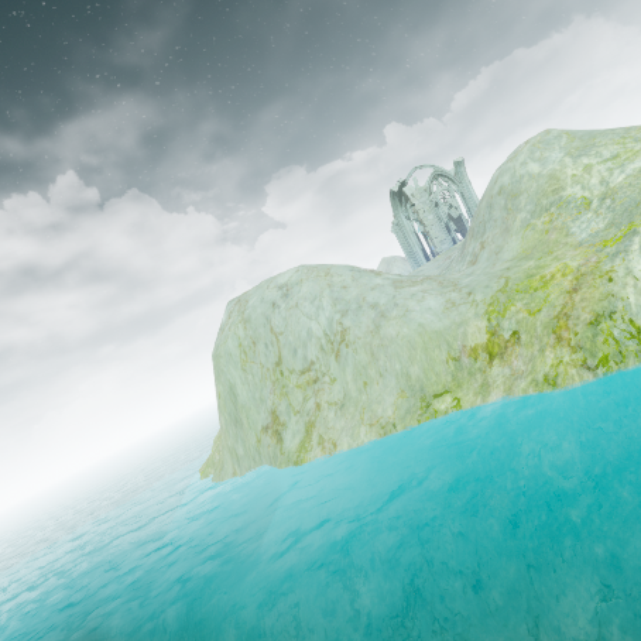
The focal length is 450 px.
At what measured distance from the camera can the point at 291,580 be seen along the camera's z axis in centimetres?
1406

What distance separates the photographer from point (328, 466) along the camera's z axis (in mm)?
16911

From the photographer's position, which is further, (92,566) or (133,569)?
(92,566)

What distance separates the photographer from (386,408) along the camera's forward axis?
1649 centimetres

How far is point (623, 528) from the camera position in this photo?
8945 millimetres

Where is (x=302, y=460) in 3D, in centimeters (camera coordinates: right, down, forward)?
(-69, 587, 1823)

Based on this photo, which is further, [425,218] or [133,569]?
[425,218]

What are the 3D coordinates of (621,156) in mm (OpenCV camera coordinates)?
(10857, -5818, 16275)

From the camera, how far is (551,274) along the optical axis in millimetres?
14276

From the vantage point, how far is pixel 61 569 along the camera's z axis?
3428cm

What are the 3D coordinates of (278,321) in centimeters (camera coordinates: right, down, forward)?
(-197, 16, 2248)

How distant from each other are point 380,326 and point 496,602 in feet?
34.6

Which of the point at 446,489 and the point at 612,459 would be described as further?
the point at 446,489

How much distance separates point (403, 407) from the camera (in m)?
16.2

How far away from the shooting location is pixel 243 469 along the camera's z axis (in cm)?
2238

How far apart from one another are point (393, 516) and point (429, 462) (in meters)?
2.05

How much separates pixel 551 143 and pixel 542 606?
18.1 m

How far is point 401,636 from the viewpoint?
10751mm

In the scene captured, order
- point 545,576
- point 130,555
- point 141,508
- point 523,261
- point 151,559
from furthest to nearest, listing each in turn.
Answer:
point 141,508 > point 130,555 > point 151,559 > point 523,261 > point 545,576

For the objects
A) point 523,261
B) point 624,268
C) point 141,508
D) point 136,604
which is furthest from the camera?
point 141,508

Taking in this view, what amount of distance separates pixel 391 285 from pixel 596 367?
982 centimetres

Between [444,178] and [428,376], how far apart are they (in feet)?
116

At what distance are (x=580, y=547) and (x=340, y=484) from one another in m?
8.13
